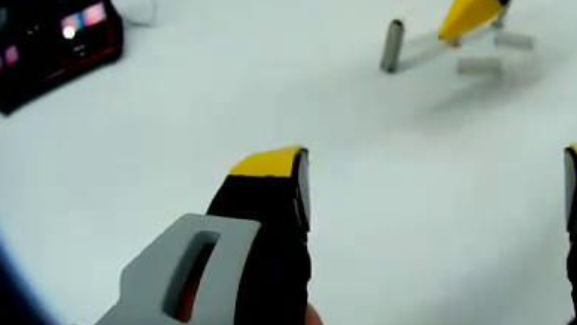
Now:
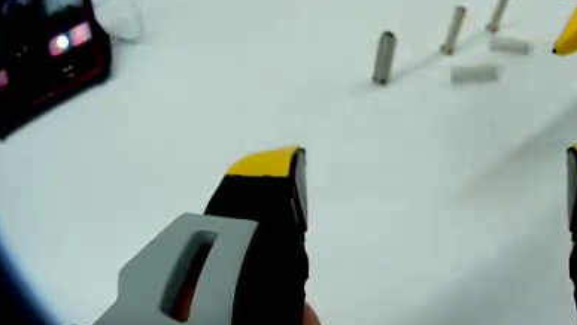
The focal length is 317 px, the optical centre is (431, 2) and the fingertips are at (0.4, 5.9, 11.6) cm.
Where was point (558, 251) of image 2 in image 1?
[556, 250]
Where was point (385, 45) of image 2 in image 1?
[393, 33]
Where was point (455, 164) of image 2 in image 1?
[459, 158]
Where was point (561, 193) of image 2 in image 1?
[559, 192]
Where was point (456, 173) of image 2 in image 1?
[460, 167]
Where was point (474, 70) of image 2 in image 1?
[480, 63]
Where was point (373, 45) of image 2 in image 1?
[382, 33]
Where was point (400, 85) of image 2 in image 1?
[407, 74]
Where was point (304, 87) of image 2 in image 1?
[313, 74]
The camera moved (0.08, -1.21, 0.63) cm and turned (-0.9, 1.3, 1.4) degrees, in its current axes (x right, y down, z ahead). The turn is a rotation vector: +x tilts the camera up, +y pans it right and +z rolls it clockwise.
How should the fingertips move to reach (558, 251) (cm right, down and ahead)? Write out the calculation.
Match in image 1: (556, 250)
Lens distortion: too large to triangulate
Depth by eye ≈ 17.1 cm
Right of the camera ≈ 9.7 cm
Down from the camera ≈ 19.0 cm
From the fingertips = (right, down, depth) - fingertips = (9.7, 19.0, 17.1) - (0.4, 5.9, 11.6) = (9.3, 13.1, 5.5) cm
Is that point where the fingertips would close? no
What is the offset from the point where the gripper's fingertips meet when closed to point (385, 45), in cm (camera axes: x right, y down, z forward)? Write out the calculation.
Match in image 1: (393, 33)
Lens distortion: small
Without the rotation = (393, 33) rotated by (0.9, -1.3, -1.4) degrees = (386, 29)
Shift in y = 29 - 45 = -16 px
Pixels from centre = 29 - 2 = 27 px
Depth = (focal length · move down - pixels from centre · move ahead) / shift = (317 · (-1.21) - 27 · 0.63) / (-16) = (-383.57 - 17.01) / (-16) = -400.58 / (-16) = 25.0 cm
Right of the camera = (x - centre x) · depth / focal length = (385 - 431) · 25.0 / 317 = -3.6 cm
Down from the camera = (y - centre y) · depth / focal length = (45 - 2) · 25.0 / 317 = 3.4 cm
From the fingertips = (right, down, depth) - fingertips = (-3.6, 3.4, 25.0) - (0.4, 5.9, 11.6) = (-4.0, -2.5, 13.4) cm
Is that point where the fingertips would close? no
